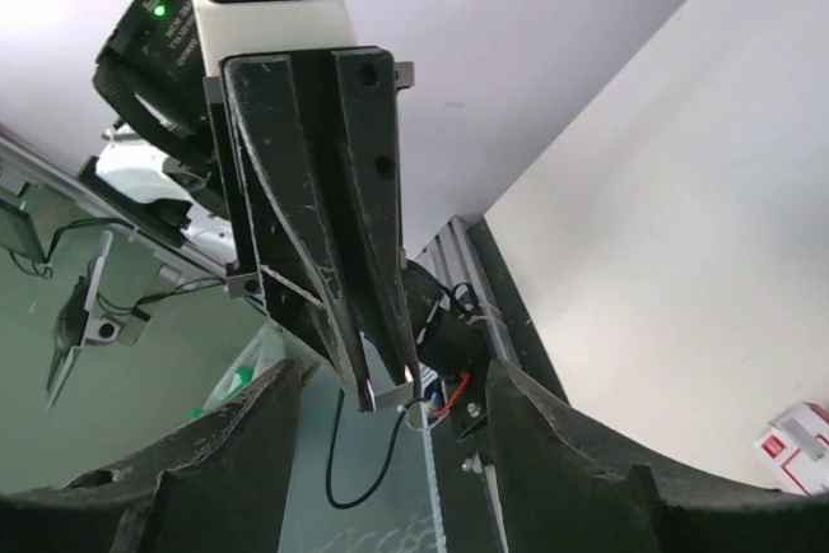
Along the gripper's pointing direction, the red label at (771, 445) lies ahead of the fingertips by 4.5 cm.
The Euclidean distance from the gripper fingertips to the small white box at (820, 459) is 25.4 cm.
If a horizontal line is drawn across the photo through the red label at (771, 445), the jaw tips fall above it.
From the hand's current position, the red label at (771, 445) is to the right.
